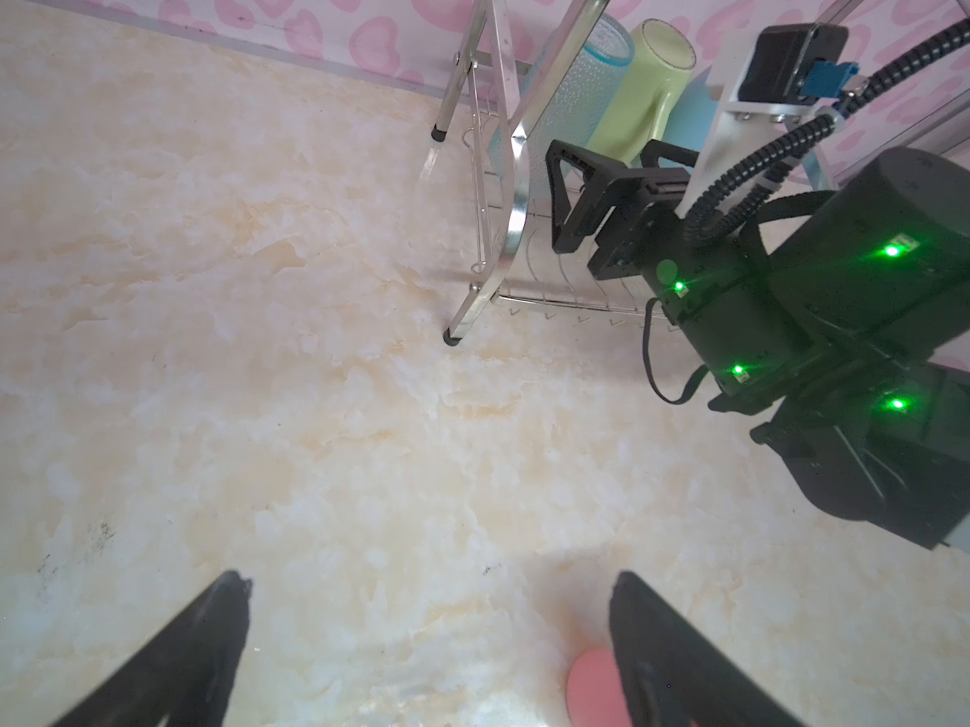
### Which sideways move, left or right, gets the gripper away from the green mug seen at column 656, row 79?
left

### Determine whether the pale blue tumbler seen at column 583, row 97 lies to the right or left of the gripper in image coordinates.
right

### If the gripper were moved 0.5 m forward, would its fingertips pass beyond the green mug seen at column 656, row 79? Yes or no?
yes

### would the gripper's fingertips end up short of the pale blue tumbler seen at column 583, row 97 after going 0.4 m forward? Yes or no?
no

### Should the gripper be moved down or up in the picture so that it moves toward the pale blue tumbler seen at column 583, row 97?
up

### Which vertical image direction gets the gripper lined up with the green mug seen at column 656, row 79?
up

